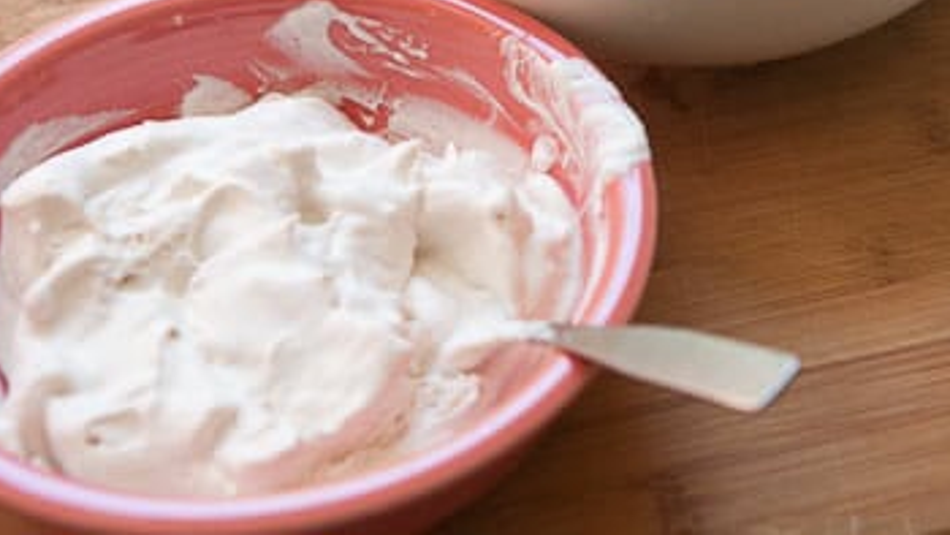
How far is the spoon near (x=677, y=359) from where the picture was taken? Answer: 0.623 m
